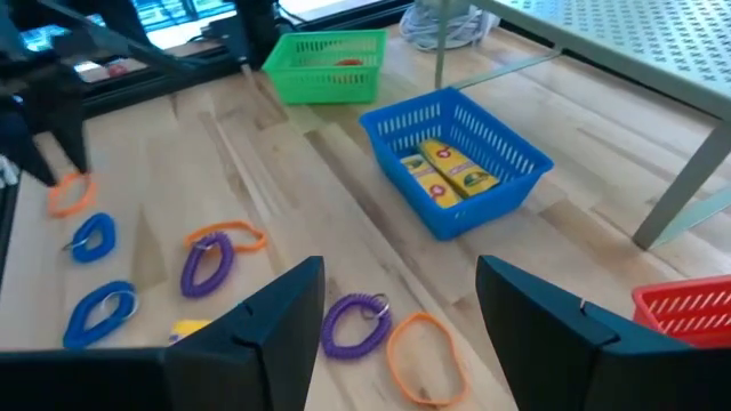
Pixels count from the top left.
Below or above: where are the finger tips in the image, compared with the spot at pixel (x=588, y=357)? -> Above
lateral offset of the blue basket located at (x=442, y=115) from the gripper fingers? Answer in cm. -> Right by 6.5 centimetres
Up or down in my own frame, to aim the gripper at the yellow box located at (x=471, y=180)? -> Down
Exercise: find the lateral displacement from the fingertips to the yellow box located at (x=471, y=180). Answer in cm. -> Right by 8.1 centimetres
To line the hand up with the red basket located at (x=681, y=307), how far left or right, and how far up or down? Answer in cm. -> Right by 18.4 centimetres, down by 8.7 centimetres
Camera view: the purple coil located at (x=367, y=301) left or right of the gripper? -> Left
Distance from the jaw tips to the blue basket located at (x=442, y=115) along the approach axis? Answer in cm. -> 32.0 centimetres
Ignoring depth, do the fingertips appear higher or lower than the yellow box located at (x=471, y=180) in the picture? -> Lower
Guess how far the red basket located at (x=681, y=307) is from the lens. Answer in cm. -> 23.2 centimetres
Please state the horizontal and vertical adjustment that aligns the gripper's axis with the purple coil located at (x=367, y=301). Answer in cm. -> Left by 1.5 centimetres, down by 11.3 centimetres
